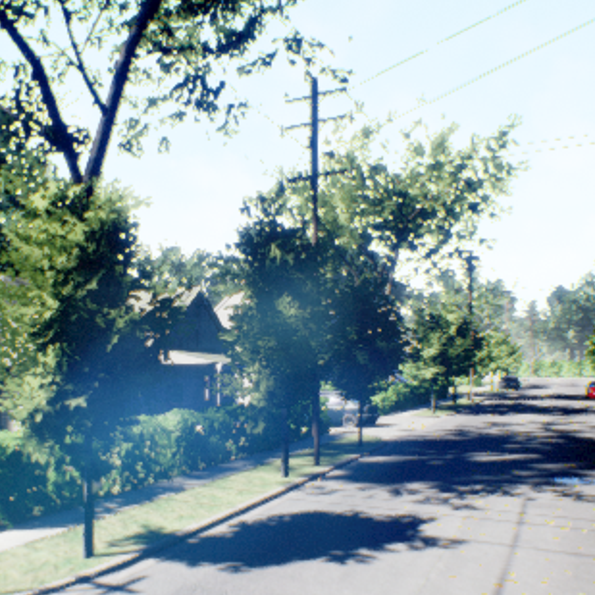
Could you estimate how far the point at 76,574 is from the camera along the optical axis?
854cm

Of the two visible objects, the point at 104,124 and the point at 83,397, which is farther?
the point at 104,124

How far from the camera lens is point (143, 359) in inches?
429

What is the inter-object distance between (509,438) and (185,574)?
21036mm

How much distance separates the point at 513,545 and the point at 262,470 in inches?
325

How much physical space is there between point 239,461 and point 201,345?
1865 centimetres

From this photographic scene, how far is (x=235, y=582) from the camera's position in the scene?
8.78 meters

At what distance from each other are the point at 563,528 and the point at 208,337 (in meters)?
28.4

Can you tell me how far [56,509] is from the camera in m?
12.9

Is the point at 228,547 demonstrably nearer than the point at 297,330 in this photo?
Yes

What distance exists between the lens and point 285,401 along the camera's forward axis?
16.1 m

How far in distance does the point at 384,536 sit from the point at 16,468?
284 inches

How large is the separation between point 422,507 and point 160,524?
5968mm

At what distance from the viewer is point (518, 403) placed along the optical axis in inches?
1973

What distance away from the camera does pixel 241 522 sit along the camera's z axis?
1223cm

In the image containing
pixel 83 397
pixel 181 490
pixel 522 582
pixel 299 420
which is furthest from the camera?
pixel 299 420

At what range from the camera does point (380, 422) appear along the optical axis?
33.3m

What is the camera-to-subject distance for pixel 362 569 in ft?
31.4

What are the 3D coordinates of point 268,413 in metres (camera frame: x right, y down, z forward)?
(-1.15, 4.36, 22.46)

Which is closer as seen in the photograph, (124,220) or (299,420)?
(124,220)

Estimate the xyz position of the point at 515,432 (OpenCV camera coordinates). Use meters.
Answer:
(9.86, 6.42, 29.45)

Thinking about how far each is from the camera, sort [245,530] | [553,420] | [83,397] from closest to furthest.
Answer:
[83,397] → [245,530] → [553,420]

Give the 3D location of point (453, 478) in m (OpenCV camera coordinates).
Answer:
(4.27, 5.17, 17.51)
